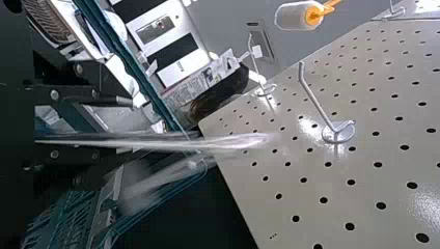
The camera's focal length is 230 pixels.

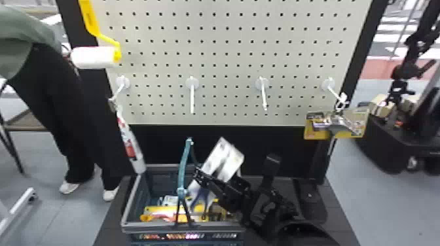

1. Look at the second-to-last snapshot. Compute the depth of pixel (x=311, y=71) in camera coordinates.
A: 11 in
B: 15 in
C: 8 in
B
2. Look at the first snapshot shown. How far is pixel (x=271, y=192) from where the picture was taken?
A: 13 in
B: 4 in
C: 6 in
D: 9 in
D
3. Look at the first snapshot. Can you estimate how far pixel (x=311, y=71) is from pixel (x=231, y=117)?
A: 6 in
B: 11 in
A
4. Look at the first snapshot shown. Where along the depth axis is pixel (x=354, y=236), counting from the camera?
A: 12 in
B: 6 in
B
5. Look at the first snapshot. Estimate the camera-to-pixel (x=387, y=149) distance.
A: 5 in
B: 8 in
B
